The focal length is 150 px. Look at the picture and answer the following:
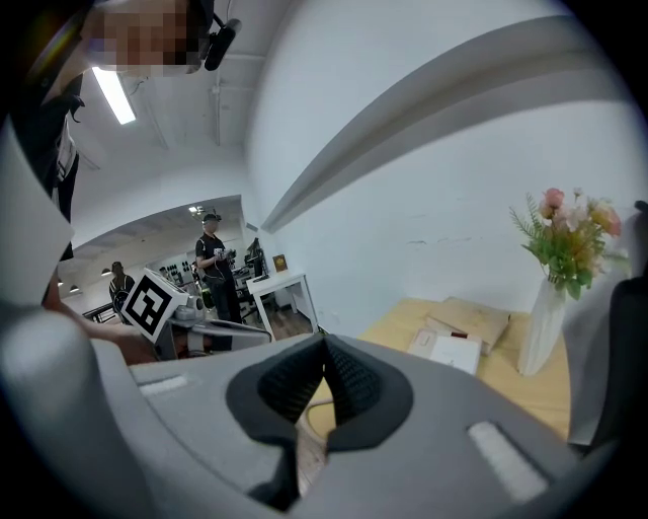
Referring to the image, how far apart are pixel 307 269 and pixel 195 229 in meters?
4.327

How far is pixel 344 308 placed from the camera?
3.913 feet

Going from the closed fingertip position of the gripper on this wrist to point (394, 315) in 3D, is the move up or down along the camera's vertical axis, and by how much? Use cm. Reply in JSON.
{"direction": "down", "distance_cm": 17.4}

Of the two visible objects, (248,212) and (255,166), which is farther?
(248,212)

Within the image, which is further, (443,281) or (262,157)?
(262,157)

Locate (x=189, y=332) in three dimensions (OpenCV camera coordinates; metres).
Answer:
(-0.162, 0.088, 0.137)

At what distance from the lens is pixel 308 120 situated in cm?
64.3

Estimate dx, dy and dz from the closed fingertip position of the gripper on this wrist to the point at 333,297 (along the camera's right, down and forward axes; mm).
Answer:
(88, 277, 1196)

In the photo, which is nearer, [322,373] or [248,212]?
[322,373]

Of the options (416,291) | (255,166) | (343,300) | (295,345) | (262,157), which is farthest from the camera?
(255,166)

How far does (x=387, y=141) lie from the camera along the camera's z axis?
0.520 metres

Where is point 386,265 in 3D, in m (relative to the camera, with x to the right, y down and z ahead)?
(0.312, 0.027, 0.737)

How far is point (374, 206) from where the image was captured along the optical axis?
27.45 inches

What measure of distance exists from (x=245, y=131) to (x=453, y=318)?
3342 millimetres

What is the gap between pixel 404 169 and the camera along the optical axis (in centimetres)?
51.3

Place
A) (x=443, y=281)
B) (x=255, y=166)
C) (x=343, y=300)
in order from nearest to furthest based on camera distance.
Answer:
(x=443, y=281) < (x=343, y=300) < (x=255, y=166)

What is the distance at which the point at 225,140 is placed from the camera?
2.064 metres

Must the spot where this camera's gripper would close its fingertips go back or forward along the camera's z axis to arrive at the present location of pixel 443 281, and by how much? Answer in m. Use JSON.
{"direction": "forward", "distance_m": 0.397}

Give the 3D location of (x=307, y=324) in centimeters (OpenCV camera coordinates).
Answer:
(-24.1, 92.1, 205.0)

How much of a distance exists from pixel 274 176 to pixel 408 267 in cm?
130.1

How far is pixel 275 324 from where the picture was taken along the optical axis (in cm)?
229.0

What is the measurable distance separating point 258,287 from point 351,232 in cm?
125.7

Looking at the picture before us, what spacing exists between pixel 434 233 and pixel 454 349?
0.405m

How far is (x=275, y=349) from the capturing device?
8.3cm

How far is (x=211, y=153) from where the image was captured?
2.044 metres

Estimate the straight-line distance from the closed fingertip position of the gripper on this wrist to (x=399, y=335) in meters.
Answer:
0.473

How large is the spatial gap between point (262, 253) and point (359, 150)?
8.008 ft
